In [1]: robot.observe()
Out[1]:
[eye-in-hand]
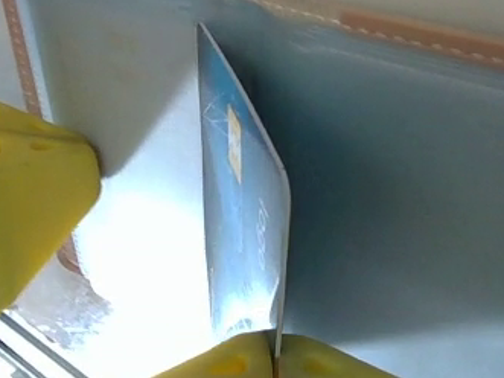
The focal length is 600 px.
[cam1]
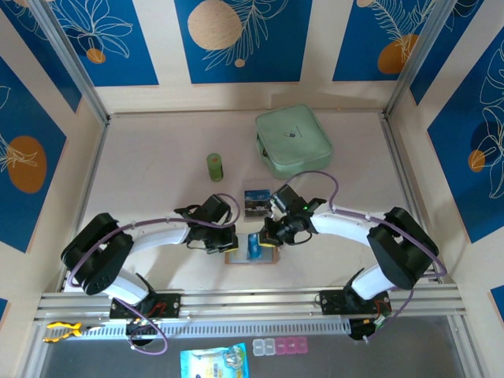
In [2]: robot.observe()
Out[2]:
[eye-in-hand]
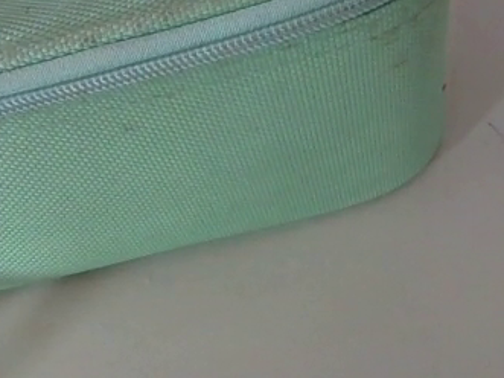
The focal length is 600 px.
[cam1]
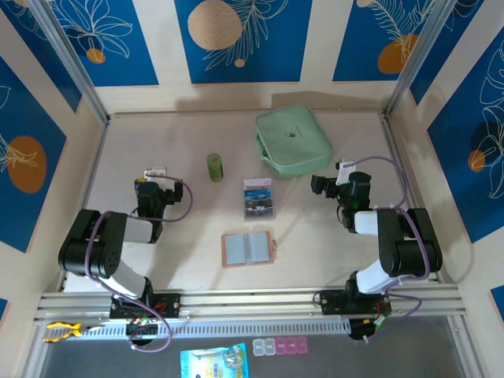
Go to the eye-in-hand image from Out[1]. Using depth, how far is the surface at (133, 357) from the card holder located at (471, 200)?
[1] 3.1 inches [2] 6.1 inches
2
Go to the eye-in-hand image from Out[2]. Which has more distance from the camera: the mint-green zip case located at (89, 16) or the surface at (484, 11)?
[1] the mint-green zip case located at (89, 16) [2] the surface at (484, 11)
2
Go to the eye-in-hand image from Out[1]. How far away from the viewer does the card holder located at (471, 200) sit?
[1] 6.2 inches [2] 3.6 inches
2
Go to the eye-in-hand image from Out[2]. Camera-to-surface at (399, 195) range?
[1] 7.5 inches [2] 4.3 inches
1
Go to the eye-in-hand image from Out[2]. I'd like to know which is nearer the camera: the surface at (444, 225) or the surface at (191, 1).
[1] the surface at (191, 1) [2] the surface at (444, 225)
1
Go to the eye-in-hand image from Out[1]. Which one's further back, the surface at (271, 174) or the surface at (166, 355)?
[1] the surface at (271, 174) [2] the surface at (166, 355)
2
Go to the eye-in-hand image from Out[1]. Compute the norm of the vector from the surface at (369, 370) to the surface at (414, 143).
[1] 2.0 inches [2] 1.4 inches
2
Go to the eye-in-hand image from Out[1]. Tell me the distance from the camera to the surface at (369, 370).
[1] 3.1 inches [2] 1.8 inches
1
